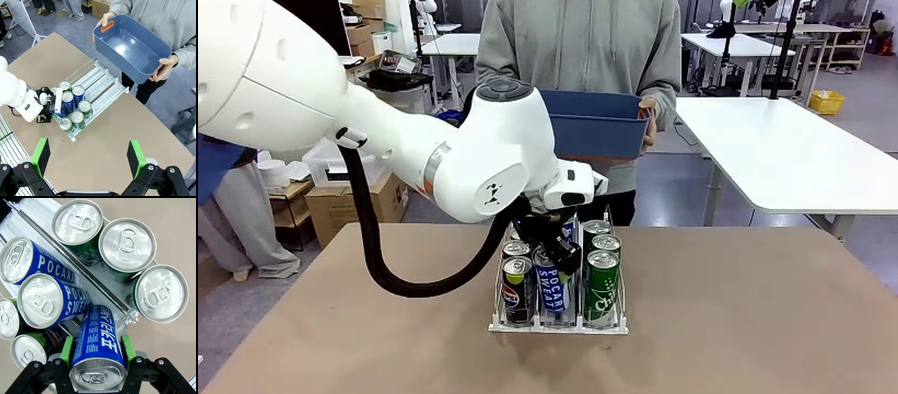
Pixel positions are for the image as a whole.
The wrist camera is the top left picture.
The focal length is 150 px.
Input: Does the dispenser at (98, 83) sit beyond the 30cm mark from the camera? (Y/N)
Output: Y.
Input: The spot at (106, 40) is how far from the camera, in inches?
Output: 24.5in.
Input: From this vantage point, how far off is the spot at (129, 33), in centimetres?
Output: 61.5cm.
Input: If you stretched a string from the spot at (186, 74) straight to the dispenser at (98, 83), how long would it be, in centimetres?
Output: 168.5cm.
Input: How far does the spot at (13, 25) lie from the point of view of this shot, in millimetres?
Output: 2206mm.
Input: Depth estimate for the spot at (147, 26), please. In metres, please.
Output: 0.566m.
